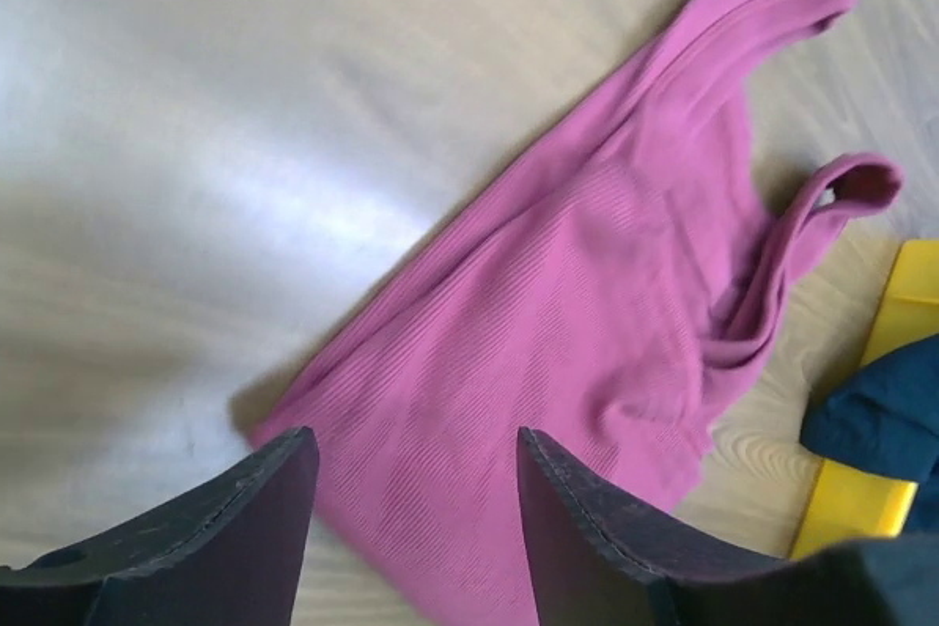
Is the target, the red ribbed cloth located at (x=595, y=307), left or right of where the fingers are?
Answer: The red ribbed cloth located at (x=595, y=307)? right.
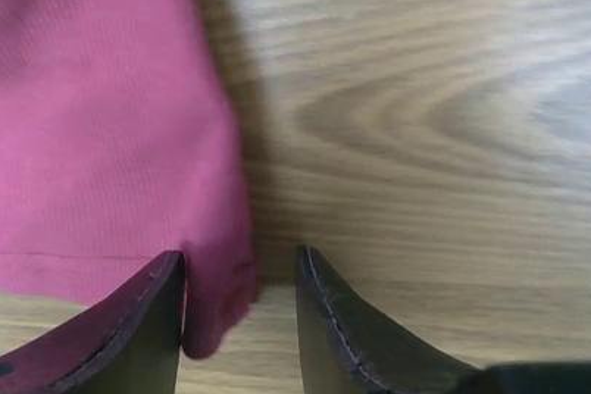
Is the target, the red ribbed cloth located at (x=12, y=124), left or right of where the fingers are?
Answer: The red ribbed cloth located at (x=12, y=124)? left.
